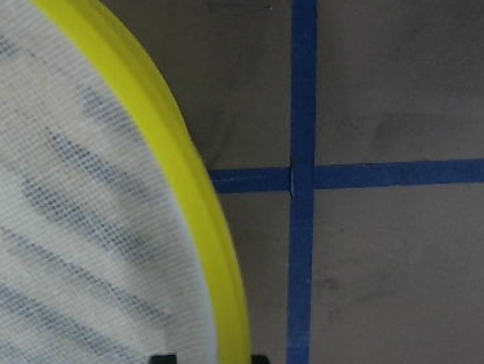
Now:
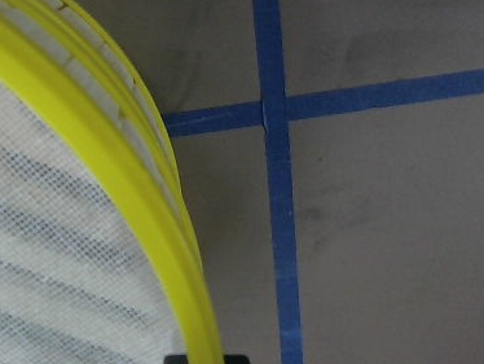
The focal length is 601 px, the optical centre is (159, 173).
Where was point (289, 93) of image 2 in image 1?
[317, 163]
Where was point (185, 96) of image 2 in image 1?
[217, 155]
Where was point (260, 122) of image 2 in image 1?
[287, 187]
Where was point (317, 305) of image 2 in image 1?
out of view
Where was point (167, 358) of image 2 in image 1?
moved
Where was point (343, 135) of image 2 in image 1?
[366, 208]
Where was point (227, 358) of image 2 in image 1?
on the gripper
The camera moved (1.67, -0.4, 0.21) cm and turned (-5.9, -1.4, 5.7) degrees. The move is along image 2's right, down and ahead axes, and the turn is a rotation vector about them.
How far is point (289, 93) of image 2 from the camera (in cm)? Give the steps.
Match in image 1: (317, 163)
Lens distortion: small
With the camera's turn undone = (317, 163) rotated by (5.9, 1.4, -5.7) degrees = (329, 84)
Parallax in x = 329 − 289 = 40 px
Pixels from centre = 329 − 159 = 170 px
Depth = (focal length × move right − pixels from centre × move ahead) ÷ parallax = (601 × 1.67 − 170 × 0.21) ÷ 40 = (1003.67 − 35.7) ÷ 40 = 967.97 ÷ 40 = 24.2 cm
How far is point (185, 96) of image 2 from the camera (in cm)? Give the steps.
Match in image 1: (217, 155)
Lens distortion: small
With the camera's turn undone = (217, 155) rotated by (5.9, 1.4, -5.7) degrees = (227, 86)
Parallax in x = 227 − 185 = 42 px
Pixels from centre = 227 − 159 = 68 px
Depth = (focal length × move right − pixels from centre × move ahead) ÷ parallax = (601 × 1.67 − 68 × 0.21) ÷ 42 = (1003.67 − 14.28) ÷ 42 = 989.39 ÷ 42 = 23.6 cm
